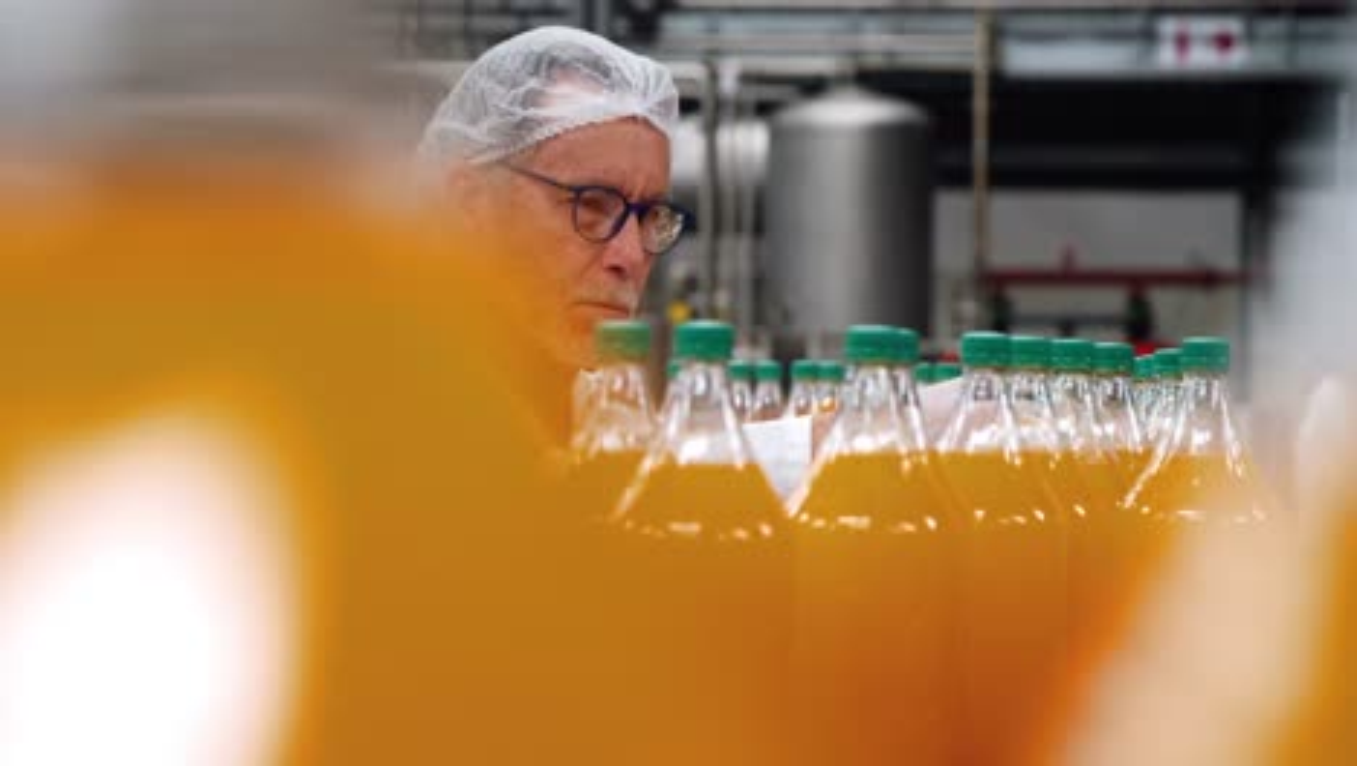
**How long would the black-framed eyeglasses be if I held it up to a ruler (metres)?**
I'd guess 0.17 metres.

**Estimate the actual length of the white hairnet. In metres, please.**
close to 0.22 metres

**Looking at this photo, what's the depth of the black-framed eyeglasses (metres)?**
The black-framed eyeglasses sits about 2.37 metres away.

